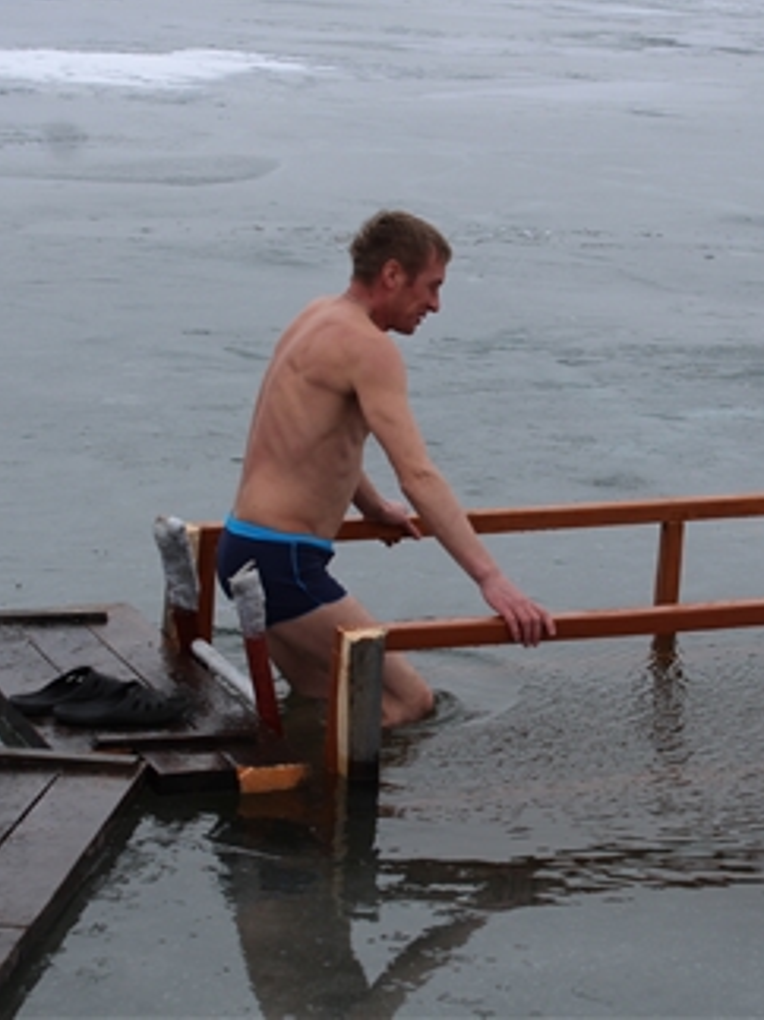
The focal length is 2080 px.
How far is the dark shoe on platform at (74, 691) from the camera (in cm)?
553.5
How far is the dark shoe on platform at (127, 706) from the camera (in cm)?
546.1
